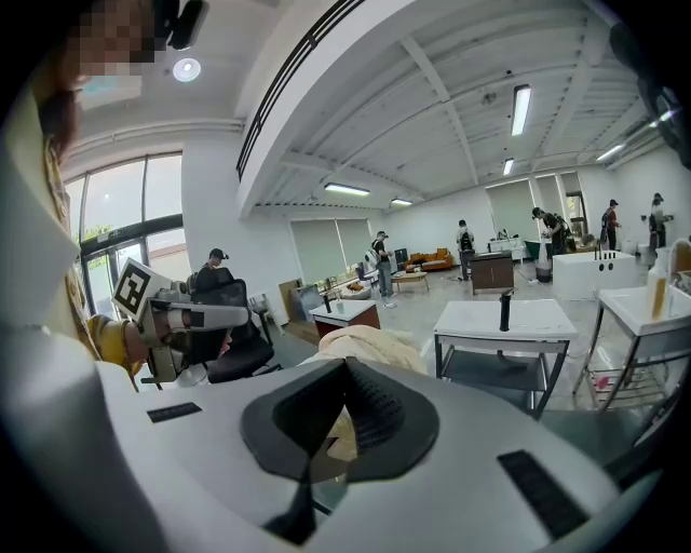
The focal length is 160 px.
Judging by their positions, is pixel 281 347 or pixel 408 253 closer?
pixel 281 347

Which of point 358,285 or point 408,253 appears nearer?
point 358,285

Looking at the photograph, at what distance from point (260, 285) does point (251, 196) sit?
1912 millimetres

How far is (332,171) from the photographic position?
2.39 meters

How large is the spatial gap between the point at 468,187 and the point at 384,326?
5.06 metres

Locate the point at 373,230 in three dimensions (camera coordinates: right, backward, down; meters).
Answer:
(0.974, -5.900, -1.763)

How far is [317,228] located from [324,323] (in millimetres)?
3425

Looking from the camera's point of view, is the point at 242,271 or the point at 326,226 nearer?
the point at 242,271

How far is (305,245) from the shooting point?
4215 mm

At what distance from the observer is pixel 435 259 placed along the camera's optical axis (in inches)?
211.00

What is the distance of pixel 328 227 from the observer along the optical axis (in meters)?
4.72

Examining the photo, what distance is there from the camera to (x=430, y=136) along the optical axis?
1.99m

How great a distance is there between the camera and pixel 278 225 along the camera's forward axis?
3.68 meters

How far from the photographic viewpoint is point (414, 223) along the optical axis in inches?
215.42

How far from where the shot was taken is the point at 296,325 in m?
3.15

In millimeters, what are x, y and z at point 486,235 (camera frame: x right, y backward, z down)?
(4337, -4089, -1306)

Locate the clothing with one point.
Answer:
(367, 352)

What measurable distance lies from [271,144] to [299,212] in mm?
2694
